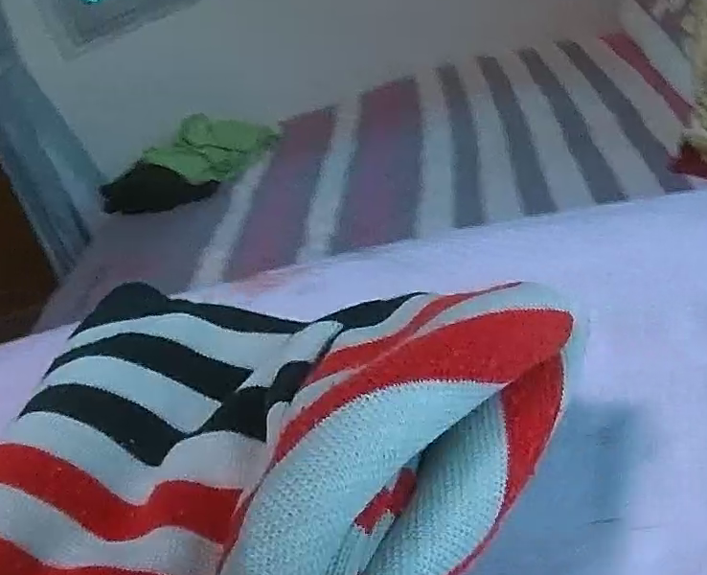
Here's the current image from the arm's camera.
the spot at column 283, row 237 distance from lens - 1.3 m
farther object (the spot at column 353, row 471 | the spot at column 603, row 351) - the spot at column 603, row 351
farthest of the spot at column 286, row 201 and the spot at column 572, row 277 - the spot at column 286, row 201
